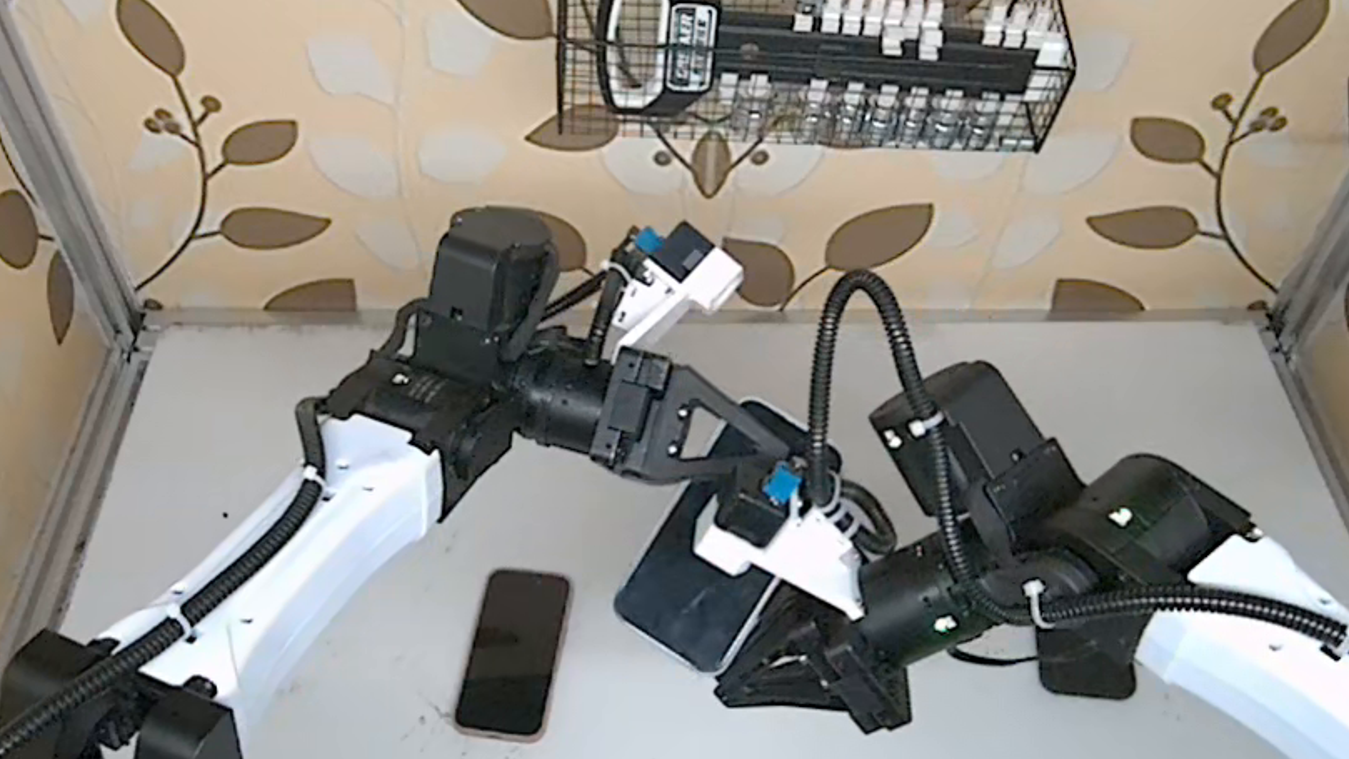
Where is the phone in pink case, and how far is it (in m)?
(511, 673), 0.969 m
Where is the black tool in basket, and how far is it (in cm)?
(667, 45), 85.3 cm
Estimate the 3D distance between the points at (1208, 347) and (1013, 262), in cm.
20.6
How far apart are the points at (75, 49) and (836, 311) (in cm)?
77.2
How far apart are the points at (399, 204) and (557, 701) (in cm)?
49.2
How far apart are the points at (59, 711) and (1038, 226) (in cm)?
98.7
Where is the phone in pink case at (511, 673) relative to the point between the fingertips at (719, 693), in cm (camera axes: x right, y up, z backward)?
-14.5, -4.0, -27.5
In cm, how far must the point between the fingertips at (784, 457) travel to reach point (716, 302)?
9.8
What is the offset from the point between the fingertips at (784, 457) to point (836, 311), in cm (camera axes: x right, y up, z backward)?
1.4, 7.3, 8.9
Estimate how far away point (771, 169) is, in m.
1.124
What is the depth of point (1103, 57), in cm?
104.0
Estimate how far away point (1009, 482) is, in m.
0.576
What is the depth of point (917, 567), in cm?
61.9
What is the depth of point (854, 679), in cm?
60.9
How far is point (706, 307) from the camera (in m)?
0.704
